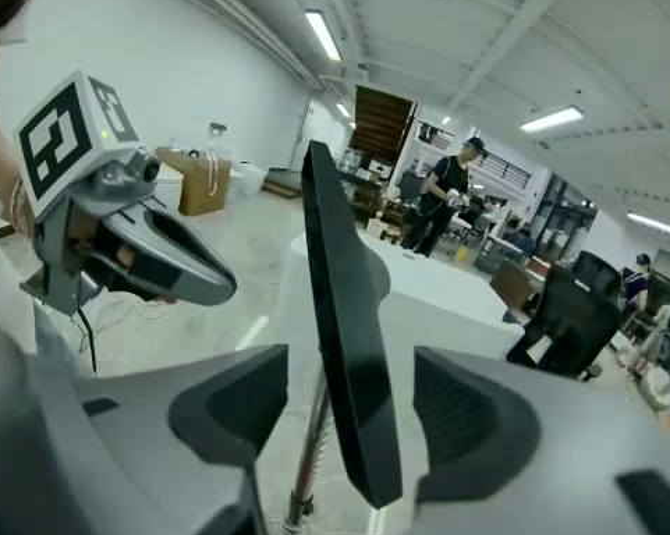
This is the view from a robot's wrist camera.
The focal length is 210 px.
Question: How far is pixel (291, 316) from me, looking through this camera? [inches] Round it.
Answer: 47 inches

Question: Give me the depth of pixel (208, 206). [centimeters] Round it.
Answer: 228 centimeters

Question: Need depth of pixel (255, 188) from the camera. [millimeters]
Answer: 3381 millimeters

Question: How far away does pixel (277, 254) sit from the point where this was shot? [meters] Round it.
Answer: 2.06 meters

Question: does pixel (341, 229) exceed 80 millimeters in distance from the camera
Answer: yes

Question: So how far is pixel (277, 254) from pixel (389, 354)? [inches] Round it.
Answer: 55 inches

